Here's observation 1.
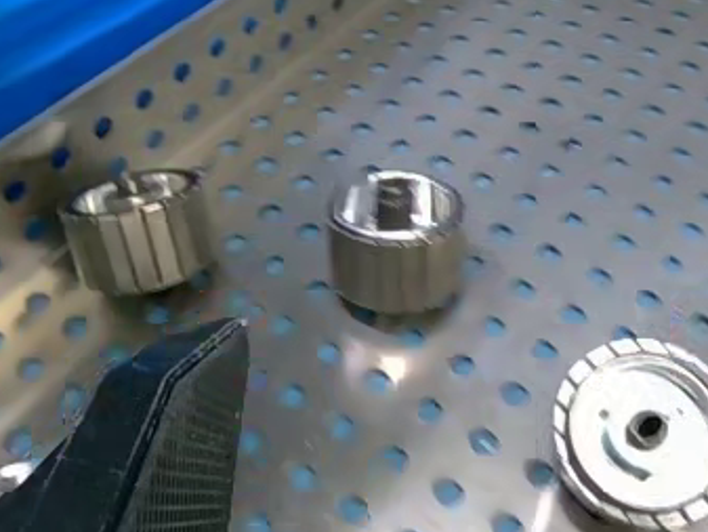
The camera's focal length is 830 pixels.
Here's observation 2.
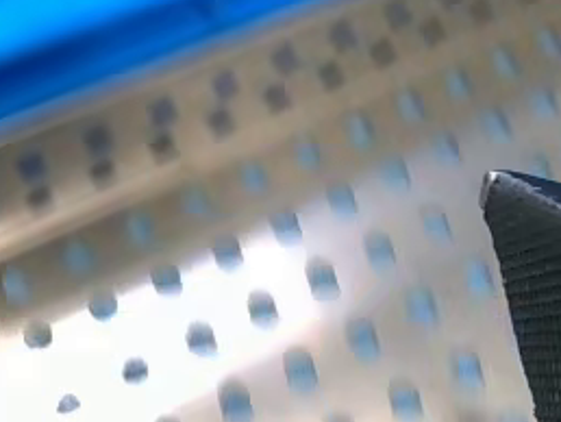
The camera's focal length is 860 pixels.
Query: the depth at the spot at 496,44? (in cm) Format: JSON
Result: {"value_cm": 22}
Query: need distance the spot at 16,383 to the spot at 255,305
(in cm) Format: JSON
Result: {"value_cm": 5}
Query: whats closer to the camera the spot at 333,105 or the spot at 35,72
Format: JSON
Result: {"value": "spot at 35,72"}
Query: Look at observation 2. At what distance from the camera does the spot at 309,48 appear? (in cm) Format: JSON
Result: {"value_cm": 19}
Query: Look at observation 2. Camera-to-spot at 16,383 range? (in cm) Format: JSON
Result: {"value_cm": 17}
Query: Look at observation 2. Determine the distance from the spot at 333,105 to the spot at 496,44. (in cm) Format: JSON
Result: {"value_cm": 5}
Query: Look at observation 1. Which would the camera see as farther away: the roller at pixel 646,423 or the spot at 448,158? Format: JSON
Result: {"value": "spot at 448,158"}
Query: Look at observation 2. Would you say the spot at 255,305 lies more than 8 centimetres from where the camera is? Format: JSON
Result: {"value": true}
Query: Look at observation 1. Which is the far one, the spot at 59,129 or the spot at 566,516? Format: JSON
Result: {"value": "spot at 59,129"}
